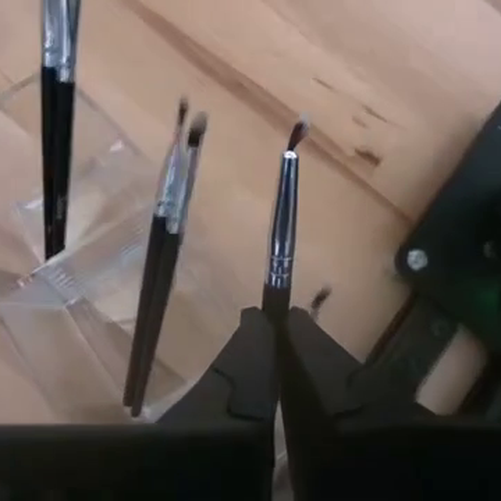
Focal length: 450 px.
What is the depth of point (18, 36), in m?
0.233
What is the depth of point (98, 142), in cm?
23.1
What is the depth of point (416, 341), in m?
0.217
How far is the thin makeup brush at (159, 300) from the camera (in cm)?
22.3
